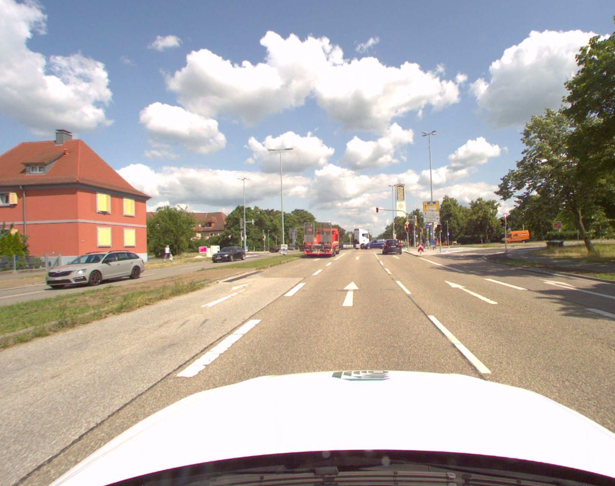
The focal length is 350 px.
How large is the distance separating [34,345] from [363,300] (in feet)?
20.6

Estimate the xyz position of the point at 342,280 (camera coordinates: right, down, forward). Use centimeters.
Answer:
(146, 144, 1337)

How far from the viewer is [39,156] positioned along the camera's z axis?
31487 mm

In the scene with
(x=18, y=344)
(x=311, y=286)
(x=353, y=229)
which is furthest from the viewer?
(x=353, y=229)

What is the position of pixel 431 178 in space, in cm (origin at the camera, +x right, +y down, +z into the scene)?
(1540, -778, 4063)

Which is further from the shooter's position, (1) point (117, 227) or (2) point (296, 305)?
(1) point (117, 227)

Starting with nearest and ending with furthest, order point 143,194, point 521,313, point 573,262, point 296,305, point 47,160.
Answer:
point 521,313 → point 296,305 → point 573,262 → point 47,160 → point 143,194

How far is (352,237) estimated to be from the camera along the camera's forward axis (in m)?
65.2

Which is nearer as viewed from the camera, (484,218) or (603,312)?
(603,312)

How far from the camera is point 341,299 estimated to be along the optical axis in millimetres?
9118

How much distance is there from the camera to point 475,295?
8916 mm

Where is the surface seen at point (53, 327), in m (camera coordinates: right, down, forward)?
(-4.37, 1.46, 6.81)

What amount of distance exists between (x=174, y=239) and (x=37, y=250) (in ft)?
55.7

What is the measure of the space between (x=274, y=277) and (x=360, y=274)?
3.79 metres

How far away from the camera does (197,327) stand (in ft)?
21.6

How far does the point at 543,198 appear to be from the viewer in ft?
76.5

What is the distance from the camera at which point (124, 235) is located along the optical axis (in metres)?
33.2

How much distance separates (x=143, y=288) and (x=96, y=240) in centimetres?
2106

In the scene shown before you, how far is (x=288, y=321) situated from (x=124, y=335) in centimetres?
273

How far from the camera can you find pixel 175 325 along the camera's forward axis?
22.5 feet

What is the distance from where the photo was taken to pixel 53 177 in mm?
29202

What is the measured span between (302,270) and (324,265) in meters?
3.46
